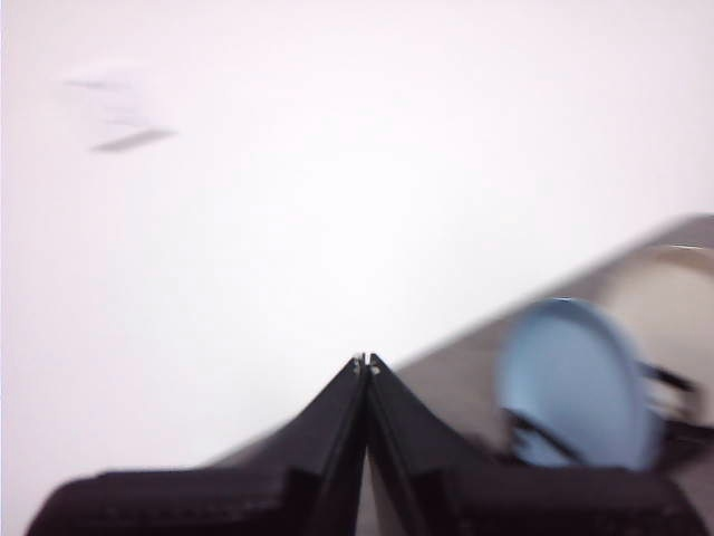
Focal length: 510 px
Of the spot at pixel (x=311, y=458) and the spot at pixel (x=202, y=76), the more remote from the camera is the spot at pixel (x=202, y=76).
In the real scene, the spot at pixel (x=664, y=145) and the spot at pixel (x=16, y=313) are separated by 1132 millimeters, point to point.
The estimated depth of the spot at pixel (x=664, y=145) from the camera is 1005 millimeters.
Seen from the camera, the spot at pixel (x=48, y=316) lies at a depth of 655 millimeters.
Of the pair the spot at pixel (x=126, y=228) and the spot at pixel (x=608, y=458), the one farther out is the spot at pixel (x=126, y=228).
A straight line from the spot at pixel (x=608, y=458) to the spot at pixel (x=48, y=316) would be 667 millimeters long.
